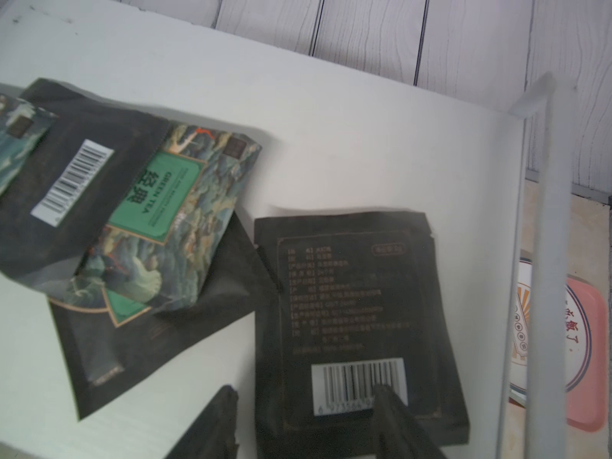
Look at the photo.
required lateral move for the black barcode tea bag near [354, 332] - right
forward distance from fingertips along the approach axis to the black barcode tea bag near [354, 332] - 0.4 inches
